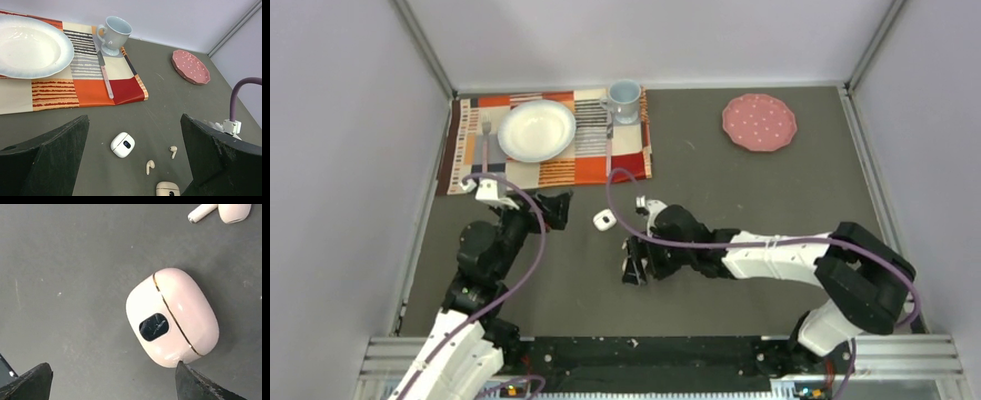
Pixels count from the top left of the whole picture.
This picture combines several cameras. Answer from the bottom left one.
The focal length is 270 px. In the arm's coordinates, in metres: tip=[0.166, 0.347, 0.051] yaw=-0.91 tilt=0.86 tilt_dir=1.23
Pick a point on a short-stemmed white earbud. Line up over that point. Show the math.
Short-stemmed white earbud: pixel (225, 204)
Spot straight below the gripper: (145, 355)
Error right in the image: about 0.048 m
Error up in the image: about 0.086 m
Image right, in the arm's axes = (cos(yaw), sin(yaw)) = (cos(-0.91), sin(-0.91)) = (0.614, -0.790)
Image up, in the arm's axes = (-sin(yaw), cos(yaw)) = (0.790, 0.614)
Move = error right * image right + error up * image up = 0.048 * (0.614, -0.790) + 0.086 * (0.790, 0.614) = (0.097, 0.015) m
Target = tip + move = (0.166, 0.347) + (0.097, 0.015) = (0.263, 0.362) m
Distance to move = sqrt(0.097^2 + 0.015^2) = 0.098 m
Lined up before moving (within 0.02 m)? 0.098 >= 0.02, so no
